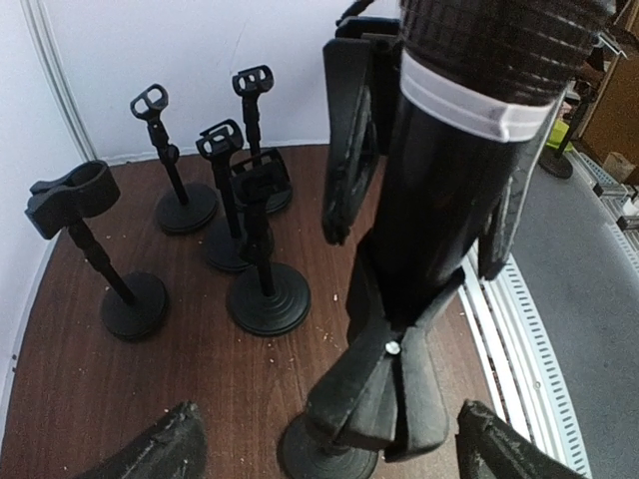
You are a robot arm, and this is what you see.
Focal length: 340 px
For this image, determine the depth of the clip at (394, 390).
A. 4 inches
B. 2 inches
C. 1 inch
=> A
How far from the microphone at (458, 169) is point (118, 417)?
A. 8 inches
B. 18 inches
=> B
From where the camera is, is point (504, 195) the more distant one compared to point (118, 417)?
A. No
B. Yes
=> A
